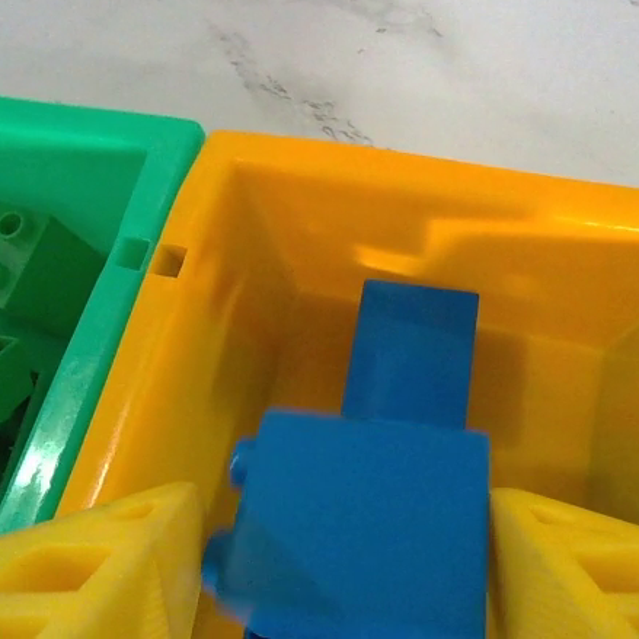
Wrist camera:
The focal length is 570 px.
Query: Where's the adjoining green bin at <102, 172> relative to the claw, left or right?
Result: left
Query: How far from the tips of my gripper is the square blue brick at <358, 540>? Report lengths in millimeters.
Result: 7 mm
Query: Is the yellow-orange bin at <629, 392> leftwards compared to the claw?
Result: no
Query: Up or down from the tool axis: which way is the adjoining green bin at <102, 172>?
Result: up
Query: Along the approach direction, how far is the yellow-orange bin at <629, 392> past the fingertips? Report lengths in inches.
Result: 2.0 in
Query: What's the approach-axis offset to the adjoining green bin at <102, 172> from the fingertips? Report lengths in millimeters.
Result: 73 mm
